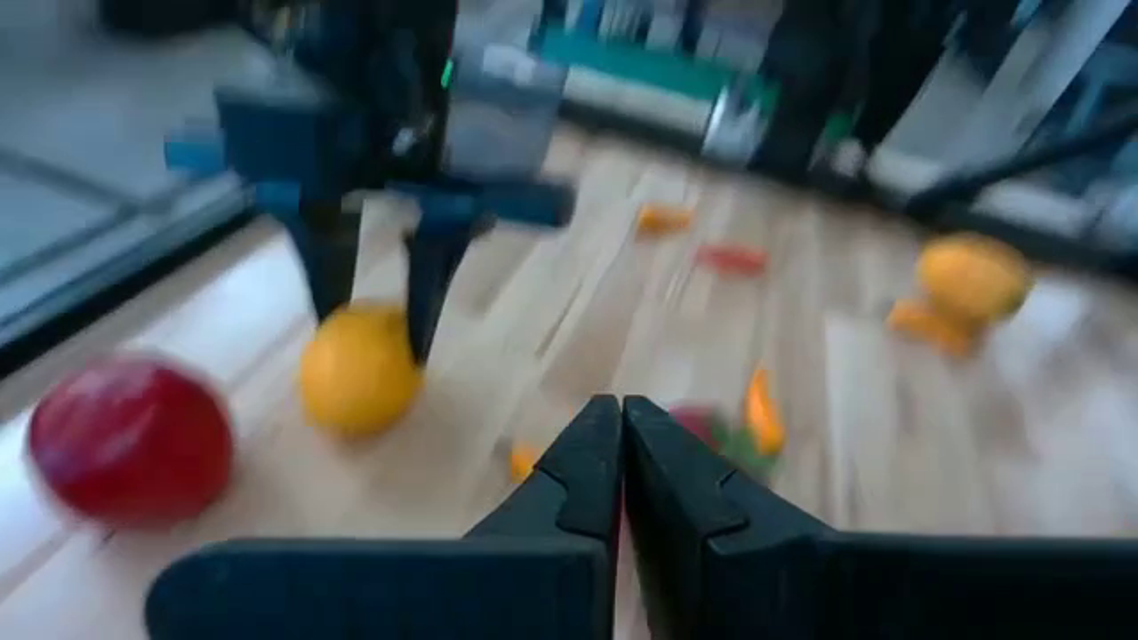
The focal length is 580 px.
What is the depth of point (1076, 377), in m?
0.42
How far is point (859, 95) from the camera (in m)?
0.53
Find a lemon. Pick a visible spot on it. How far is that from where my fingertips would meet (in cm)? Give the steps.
Where the fingertips would meet: at (626, 425), depth ≈ 11.0 cm
Lemon: at (361, 370), depth ≈ 26.0 cm
Ahead = object depth − fingertip depth = 26.0 − 11.0 = 15.0 cm
Right of the fingertips ≈ -10.5 cm
Down from the fingertips ≈ 0.2 cm
Total distance = √(ahead² + right² + down²) = √(15.0² + (-10.5)² + 0.2²) = 18.3 cm
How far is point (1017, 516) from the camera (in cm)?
31.4
